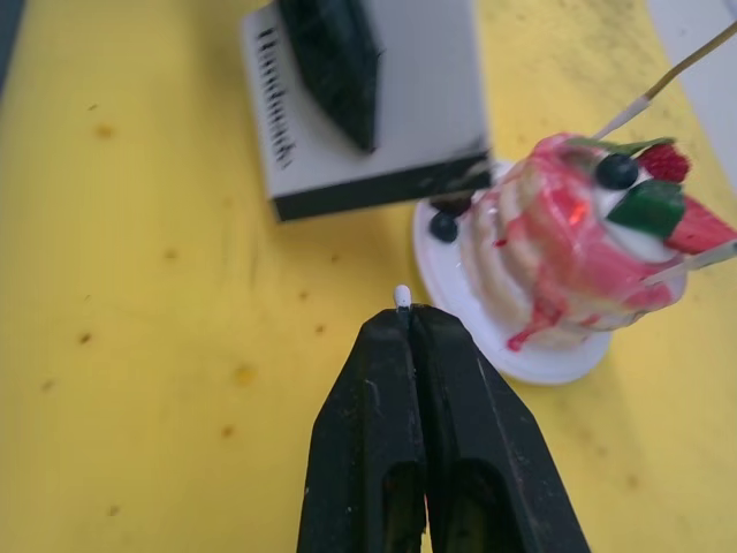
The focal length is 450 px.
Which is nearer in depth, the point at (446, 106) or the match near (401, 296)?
the match near (401, 296)
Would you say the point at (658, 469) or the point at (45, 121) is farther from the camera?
the point at (658, 469)
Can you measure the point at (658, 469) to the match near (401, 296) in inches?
8.1 inches
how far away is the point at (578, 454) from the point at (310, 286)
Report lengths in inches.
5.8 inches
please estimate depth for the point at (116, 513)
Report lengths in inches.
5.2 inches
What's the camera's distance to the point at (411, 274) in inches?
8.3 inches
